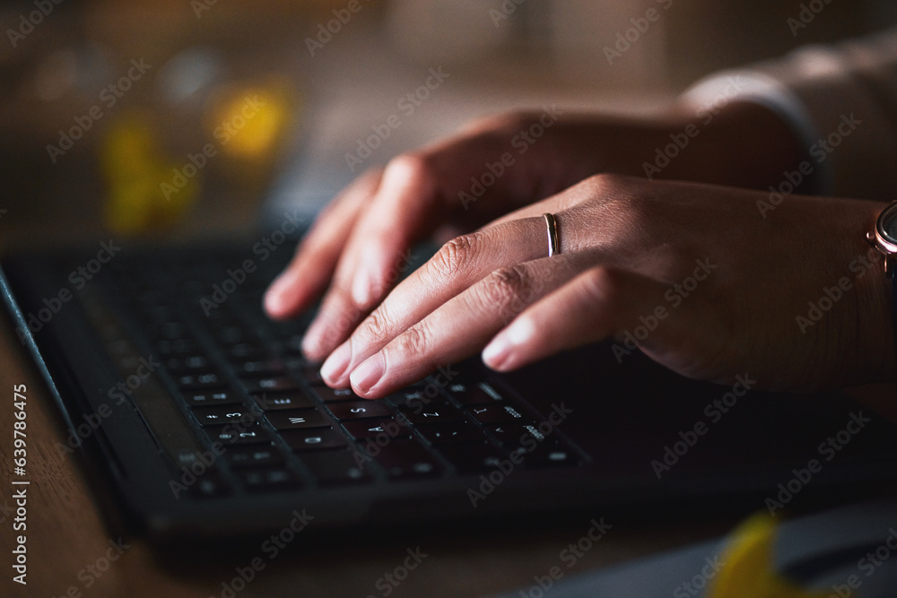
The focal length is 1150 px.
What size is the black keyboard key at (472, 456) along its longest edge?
1.6 cm

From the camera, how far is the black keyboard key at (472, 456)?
27.9 cm

